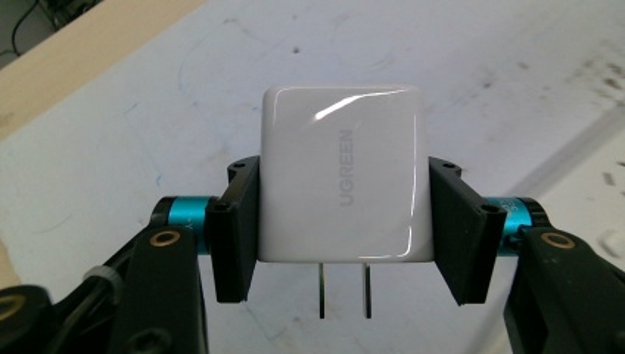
Give the pixel coordinates of a white charger.
(x=342, y=173)

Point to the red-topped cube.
Not in view.

the depth at the spot at pixel (x=77, y=198)? Report lengths in m. Just the number.
0.247

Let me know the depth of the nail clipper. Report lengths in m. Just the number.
Not in view.

